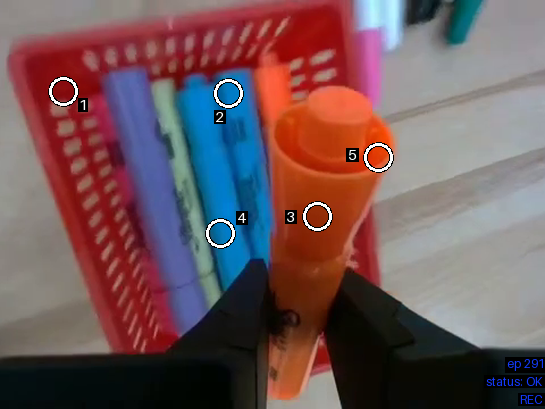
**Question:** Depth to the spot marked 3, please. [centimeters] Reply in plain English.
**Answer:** The range from the camera to the spot marked 3 is 6.0 centimetres.

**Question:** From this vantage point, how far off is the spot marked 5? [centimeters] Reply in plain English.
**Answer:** The range from the camera to the spot marked 5 is 5.8 centimetres.

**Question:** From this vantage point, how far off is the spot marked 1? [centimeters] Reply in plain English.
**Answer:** Judging by eye, the spot marked 1 is 12.9 centimetres from the camera.

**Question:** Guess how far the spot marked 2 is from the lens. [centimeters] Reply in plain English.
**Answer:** Seen from the camera, the spot marked 2 lies at a depth of 15.9 centimetres.

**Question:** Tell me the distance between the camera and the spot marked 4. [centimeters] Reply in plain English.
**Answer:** Along the camera's viewing axis, the spot marked 4 is 17.5 centimetres out.

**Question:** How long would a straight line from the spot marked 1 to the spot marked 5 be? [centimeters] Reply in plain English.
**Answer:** Measured point to point, the spot marked 1 and the spot marked 5 are 12.1 centimetres apart.

